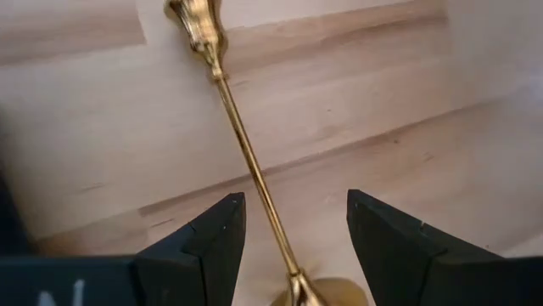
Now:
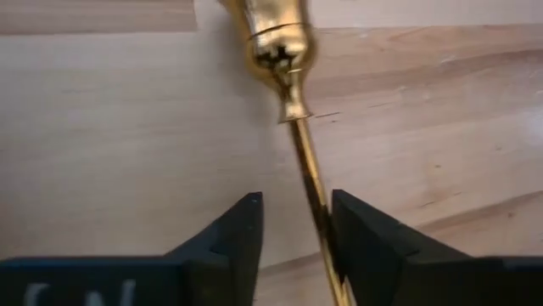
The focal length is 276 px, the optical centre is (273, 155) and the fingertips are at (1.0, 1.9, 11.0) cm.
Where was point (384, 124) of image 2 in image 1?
[283, 85]
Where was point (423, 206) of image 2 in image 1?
[324, 138]
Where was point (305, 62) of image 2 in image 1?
[220, 47]
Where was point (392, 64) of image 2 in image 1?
[279, 46]
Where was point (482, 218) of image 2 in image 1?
[373, 144]
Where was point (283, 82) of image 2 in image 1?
[208, 60]
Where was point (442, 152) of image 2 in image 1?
[330, 100]
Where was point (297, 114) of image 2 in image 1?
[218, 75]
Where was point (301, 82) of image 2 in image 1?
[220, 58]
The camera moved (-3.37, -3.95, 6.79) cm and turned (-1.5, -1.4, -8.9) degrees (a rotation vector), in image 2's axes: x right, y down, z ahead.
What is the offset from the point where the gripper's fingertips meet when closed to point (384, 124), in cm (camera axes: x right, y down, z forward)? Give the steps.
Same point in image 1: (283, 85)
Lens distortion: small
Corrected for the turn = (283, 85) rotated by (1.5, 1.4, 8.9) degrees = (301, 80)
Parallax in x = 301 - 384 = -83 px
Pixels from centre = 301 - 273 = 28 px
Depth = (focal length × move right - pixels from centre × move ahead) / parallax = (276 × (-3.37) - 28 × 6.79) / (-83) = (-930.12 - 190.12) / (-83) = -1120.24 / (-83) = 13.5 cm
Right of the camera = (x - centre x) × depth / focal length = (384 - 273) × 13.5 / 276 = 5.4 cm
Down from the camera = (y - centre y) × depth / focal length = (124 - 155) × 13.5 / 276 = -1.5 cm
From the fingertips = (right, down, depth) - fingertips = (5.4, -1.5, 13.5) - (1.0, 1.9, 11.0) = (4.4, -3.4, 2.5) cm
Between the fingers? no
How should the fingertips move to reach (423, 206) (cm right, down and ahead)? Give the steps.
Same point in image 1: (324, 138)
Lens distortion: small
Corrected for the turn = (324, 138) rotated by (1.5, 1.4, 8.9) degrees = (334, 139)
Parallax in x = 334 - 423 = -89 px
Pixels from centre = 334 - 273 = 61 px
Depth = (focal length × move right - pixels from centre × move ahead) / parallax = (276 × (-3.37) - 61 × 6.79) / (-89) = (-930.12 - 414.19) / (-89) = -1344.31 / (-89) = 15.1 cm
Right of the camera = (x - centre x) × depth / focal length = (423 - 273) × 15.1 / 276 = 8.2 cm
Down from the camera = (y - centre y) × depth / focal length = (206 - 155) × 15.1 / 276 = 2.8 cm
From the fingertips = (right, down, depth) - fingertips = (8.2, 2.8, 15.1) - (1.0, 1.9, 11.0) = (7.2, 0.9, 4.1) cm
Between the fingers? no
